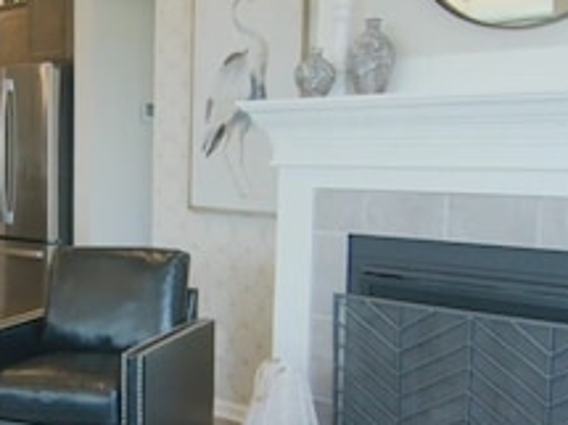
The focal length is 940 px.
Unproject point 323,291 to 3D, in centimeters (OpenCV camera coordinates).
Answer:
(13, 29, 348)

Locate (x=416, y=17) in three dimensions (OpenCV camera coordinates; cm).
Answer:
(42, -65, 334)

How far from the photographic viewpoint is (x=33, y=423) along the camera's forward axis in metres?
3.11

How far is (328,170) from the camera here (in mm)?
3447

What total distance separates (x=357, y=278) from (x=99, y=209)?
8.00ft

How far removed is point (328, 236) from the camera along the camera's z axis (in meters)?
3.47

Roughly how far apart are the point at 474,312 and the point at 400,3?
3.54ft

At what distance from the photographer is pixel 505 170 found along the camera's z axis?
3036mm

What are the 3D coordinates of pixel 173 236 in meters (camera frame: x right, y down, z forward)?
(-0.57, 0.12, 4.76)

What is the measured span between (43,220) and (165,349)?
2.92 m

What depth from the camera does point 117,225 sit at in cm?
557

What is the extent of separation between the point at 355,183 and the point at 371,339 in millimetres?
543

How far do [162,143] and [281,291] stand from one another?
1.51 m

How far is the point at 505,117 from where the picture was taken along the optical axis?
294cm

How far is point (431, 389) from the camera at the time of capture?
3.16 m

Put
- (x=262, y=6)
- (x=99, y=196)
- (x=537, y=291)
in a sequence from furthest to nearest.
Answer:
(x=99, y=196), (x=262, y=6), (x=537, y=291)

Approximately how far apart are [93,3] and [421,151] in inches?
113

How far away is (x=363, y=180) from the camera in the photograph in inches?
132

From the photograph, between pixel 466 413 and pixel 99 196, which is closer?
pixel 466 413

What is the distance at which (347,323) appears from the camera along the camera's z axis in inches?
132

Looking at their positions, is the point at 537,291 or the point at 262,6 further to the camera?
the point at 262,6

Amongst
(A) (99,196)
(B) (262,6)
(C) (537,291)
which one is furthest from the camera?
(A) (99,196)

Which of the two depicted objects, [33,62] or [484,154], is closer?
[484,154]
